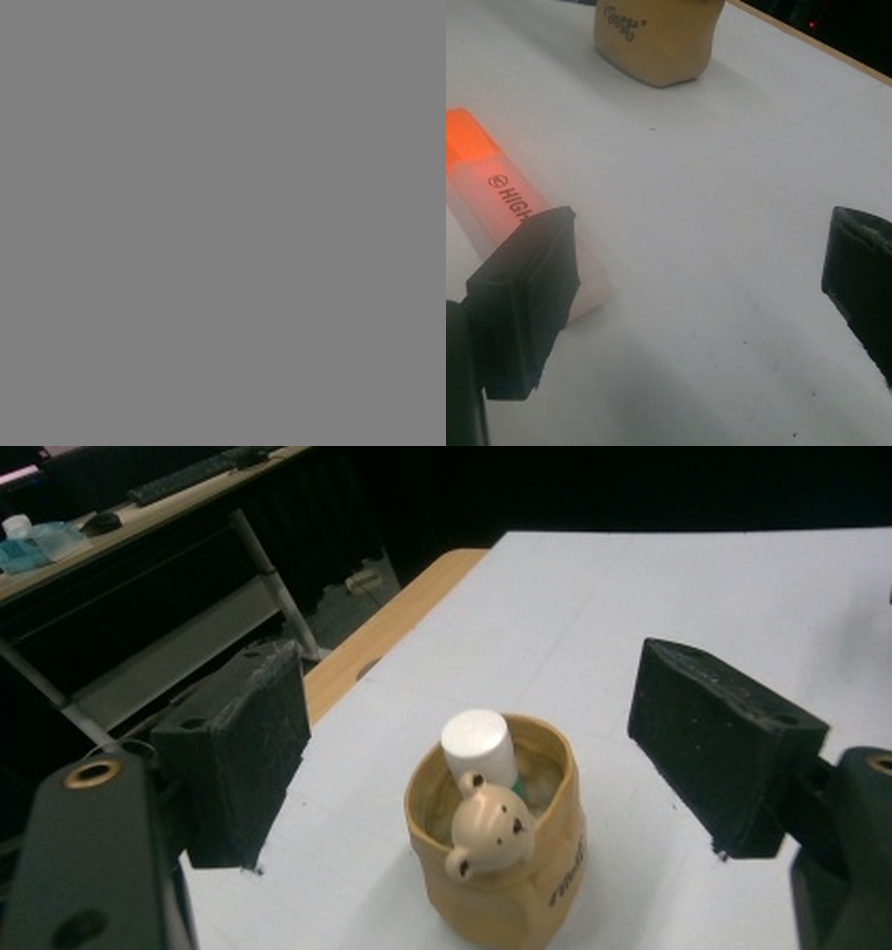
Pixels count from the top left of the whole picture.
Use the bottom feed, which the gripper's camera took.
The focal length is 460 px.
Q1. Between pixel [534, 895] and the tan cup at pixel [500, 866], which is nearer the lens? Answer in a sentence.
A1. For the tan cup at pixel [500, 866] versus pixel [534, 895], closer to the camera is the tan cup at pixel [500, 866].

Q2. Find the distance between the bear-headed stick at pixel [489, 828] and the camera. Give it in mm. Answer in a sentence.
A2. The camera is separated from the bear-headed stick at pixel [489, 828] by 146 mm.

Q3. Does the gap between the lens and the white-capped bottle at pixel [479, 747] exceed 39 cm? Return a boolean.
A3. False

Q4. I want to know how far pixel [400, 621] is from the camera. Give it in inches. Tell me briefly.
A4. From the lens, pixel [400, 621] is about 20.0 in away.

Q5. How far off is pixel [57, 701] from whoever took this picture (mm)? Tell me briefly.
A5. The distance between the lens and pixel [57, 701] is 1235 mm.

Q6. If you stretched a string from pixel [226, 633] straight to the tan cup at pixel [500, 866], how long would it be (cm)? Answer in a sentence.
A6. Pixel [226, 633] and the tan cup at pixel [500, 866] sit about 167.9 cm from each other.

